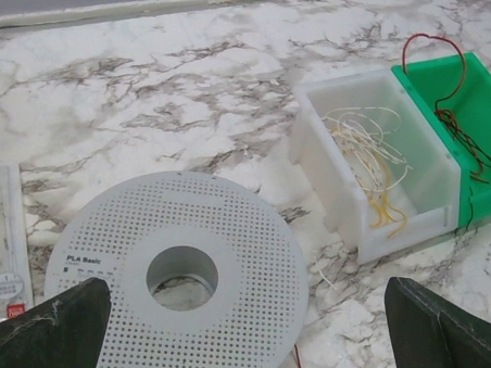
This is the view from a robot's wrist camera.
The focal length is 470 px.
How far is the grey perforated spool at pixel (183, 288) from me, looking through this camera?
About 0.429 m.

Is the grey perforated spool at pixel (183, 288) on the gripper's right or left side?
Looks like left.

